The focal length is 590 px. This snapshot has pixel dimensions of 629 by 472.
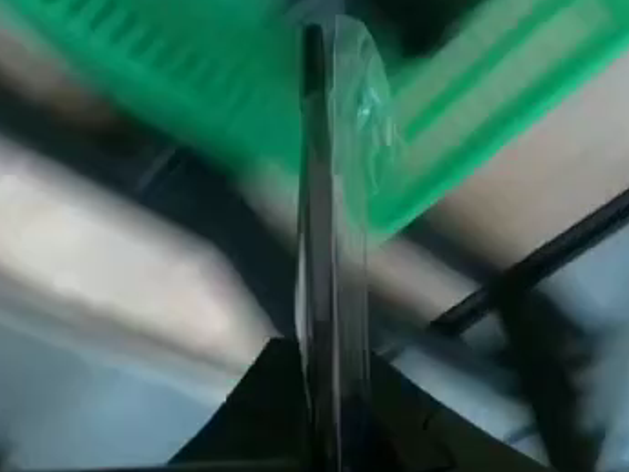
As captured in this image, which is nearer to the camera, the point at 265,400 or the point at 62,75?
the point at 265,400

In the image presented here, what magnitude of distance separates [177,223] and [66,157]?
0.178 feet

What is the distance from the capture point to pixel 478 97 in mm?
196

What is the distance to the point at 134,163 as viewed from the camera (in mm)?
242

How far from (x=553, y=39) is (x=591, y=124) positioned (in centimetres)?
9.0

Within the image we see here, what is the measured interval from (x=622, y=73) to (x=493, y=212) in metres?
0.079

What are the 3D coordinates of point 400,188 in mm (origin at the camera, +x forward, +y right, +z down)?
(211, 29, -16)

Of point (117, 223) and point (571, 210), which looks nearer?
point (117, 223)

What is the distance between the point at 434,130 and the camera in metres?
0.203

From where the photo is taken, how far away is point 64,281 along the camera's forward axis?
0.290 metres

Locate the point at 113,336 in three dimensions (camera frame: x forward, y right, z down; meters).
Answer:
(0.319, -0.112, 0.056)

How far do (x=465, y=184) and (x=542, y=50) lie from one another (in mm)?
98

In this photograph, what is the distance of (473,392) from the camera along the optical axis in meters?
0.307

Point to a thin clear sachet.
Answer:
(350, 115)

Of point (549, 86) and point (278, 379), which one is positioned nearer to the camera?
point (278, 379)

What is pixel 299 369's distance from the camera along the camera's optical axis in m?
0.087

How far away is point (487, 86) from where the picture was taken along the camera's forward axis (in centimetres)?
19.4

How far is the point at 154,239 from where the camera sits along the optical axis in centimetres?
26.9
